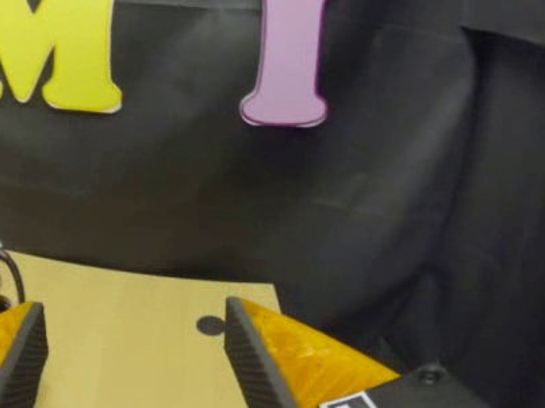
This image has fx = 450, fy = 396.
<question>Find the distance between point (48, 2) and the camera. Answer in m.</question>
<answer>approximately 0.645 metres</answer>
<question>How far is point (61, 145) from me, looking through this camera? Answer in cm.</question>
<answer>approximately 76.2 centimetres</answer>
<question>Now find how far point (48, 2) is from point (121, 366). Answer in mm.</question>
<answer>approximately 740 millimetres</answer>
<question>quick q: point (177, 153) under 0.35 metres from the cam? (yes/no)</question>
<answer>no</answer>
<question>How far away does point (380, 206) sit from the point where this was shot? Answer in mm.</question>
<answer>approximately 906 millimetres</answer>
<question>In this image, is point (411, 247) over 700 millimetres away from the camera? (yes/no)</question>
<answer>yes</answer>
